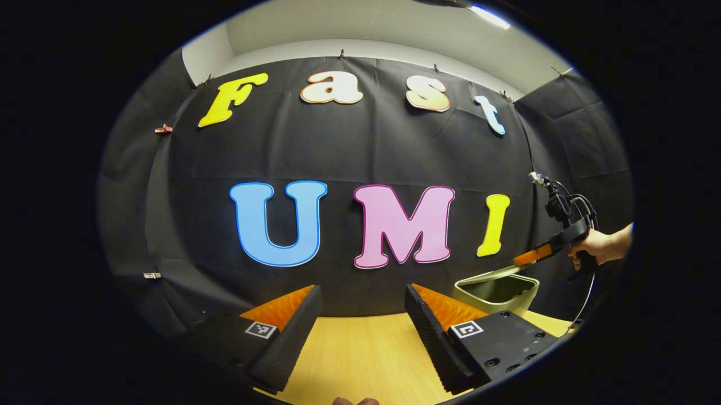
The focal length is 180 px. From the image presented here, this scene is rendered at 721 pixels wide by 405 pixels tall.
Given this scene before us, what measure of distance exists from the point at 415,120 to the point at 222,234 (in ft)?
2.793

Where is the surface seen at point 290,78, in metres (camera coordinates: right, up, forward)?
(-0.288, 0.594, 0.502)

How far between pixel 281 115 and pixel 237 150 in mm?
207

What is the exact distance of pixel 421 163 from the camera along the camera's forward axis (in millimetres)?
583

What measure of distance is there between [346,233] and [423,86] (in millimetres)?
752

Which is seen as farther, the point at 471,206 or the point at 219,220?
the point at 471,206

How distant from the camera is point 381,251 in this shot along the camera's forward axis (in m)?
0.573

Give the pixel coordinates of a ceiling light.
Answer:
(489,17)

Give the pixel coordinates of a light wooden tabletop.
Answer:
(360, 354)

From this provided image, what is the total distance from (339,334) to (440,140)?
895 mm

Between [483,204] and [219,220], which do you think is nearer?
[219,220]

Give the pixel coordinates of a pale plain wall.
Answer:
[368,49]

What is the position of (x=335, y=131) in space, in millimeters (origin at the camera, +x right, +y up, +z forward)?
(-85, 287, 540)

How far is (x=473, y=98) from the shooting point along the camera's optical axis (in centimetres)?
60.4

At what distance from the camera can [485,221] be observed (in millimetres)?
609

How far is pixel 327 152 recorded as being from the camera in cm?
53.9

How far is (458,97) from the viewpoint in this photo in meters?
0.597

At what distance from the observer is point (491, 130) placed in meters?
0.605

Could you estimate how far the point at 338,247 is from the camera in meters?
0.559
